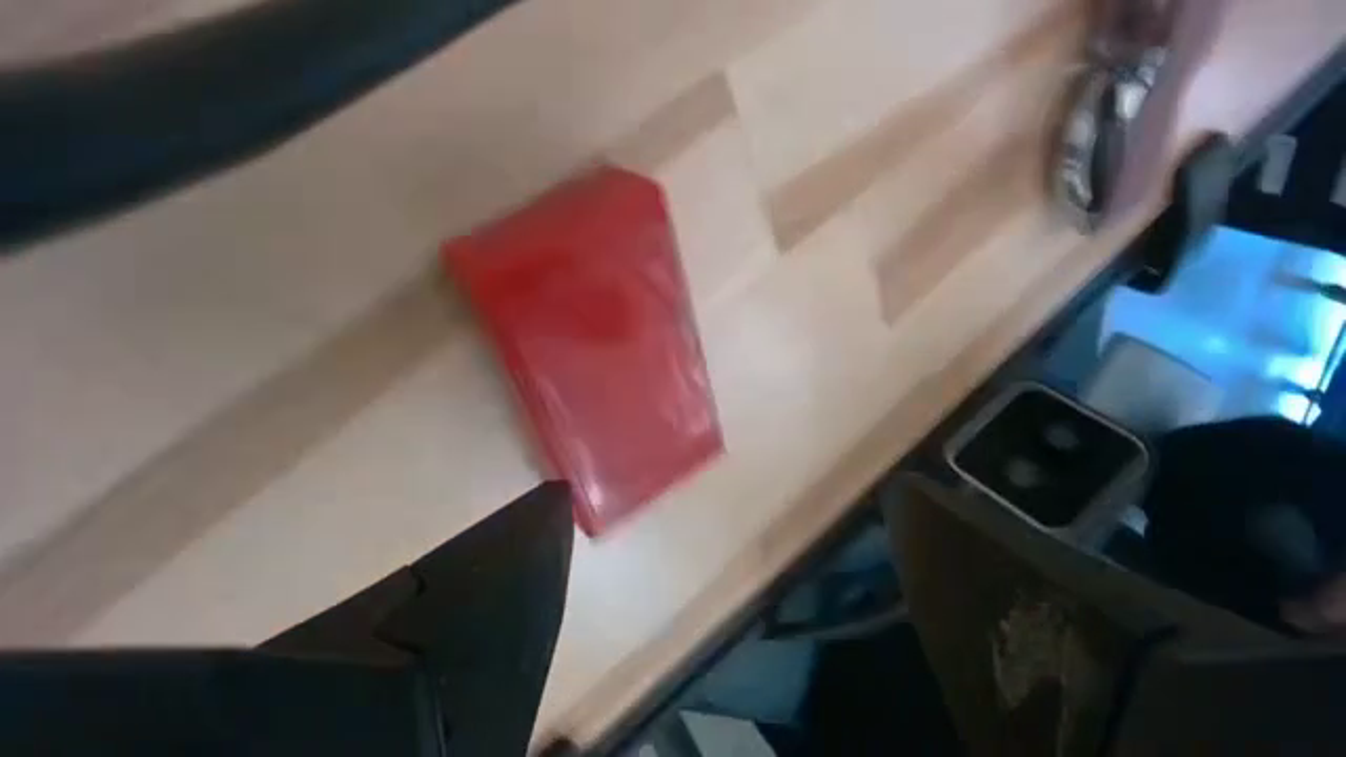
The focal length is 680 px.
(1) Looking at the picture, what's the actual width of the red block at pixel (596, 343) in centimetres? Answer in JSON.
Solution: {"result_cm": 3.4}
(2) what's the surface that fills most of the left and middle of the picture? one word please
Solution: table
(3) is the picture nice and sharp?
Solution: no, it's fairly blurry, especially in the background.
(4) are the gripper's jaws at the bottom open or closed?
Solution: open, with a wide gap
